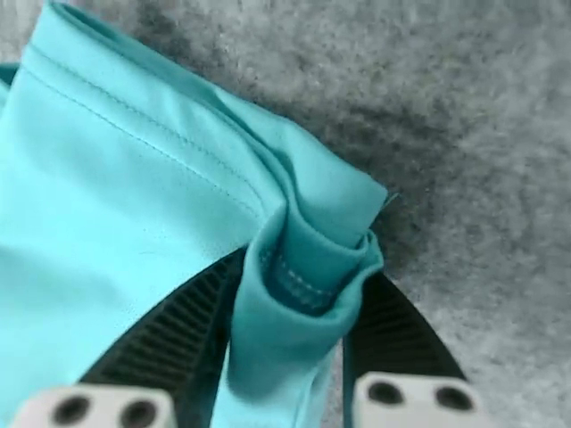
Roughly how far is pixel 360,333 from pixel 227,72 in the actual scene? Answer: 8.9 cm
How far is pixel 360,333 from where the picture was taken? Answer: 9.6 cm
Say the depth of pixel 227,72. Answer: 13.2 cm
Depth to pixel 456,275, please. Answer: 12.0 cm
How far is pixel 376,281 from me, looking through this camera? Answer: 11.3 cm
